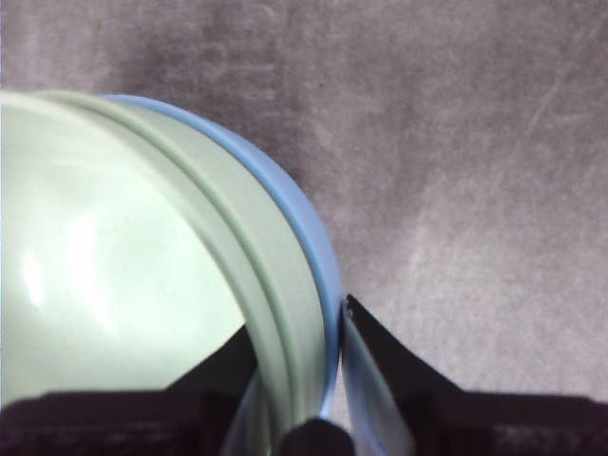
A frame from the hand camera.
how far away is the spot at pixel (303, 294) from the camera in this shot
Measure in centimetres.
10.2
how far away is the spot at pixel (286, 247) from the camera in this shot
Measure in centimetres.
10.2
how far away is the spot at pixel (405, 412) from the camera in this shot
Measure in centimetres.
7.6
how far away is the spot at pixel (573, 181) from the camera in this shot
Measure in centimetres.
15.2
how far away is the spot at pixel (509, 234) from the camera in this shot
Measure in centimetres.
16.0
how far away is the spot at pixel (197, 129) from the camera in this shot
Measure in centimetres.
11.8
